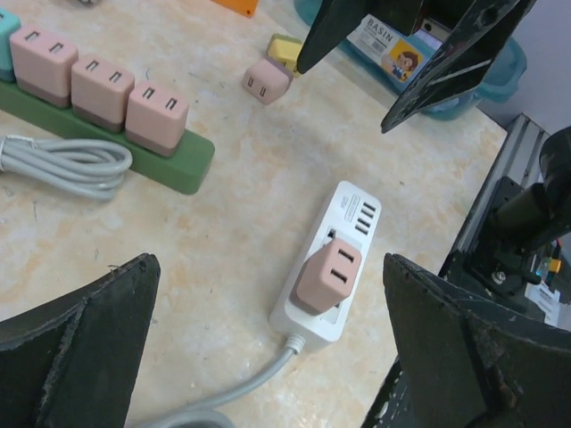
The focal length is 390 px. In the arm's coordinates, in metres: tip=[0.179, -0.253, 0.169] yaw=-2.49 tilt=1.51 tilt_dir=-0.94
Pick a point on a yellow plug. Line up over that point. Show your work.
Yellow plug: at (285, 46)
Spot straight below the gripper: (200, 367)
Error right in the image: about 0.058 m
Error up in the image: about 0.372 m
Image right, in the arm's axes = (cos(yaw), sin(yaw)) = (cos(-2.49), sin(-2.49)) = (-0.795, -0.606)
Image up, in the arm's axes = (-sin(yaw), cos(yaw)) = (0.606, -0.795)
Move = error right * image right + error up * image up = 0.058 * (-0.795, -0.606) + 0.372 * (0.606, -0.795) = (0.179, -0.331) m
Target = tip + move = (0.179, -0.253) + (0.179, -0.331) = (0.358, -0.584) m
Length of the move = sqrt(0.179^2 + (-0.331)^2) = 0.376 m
Lined up already (within 0.02 m)? 0.376 >= 0.02, so no
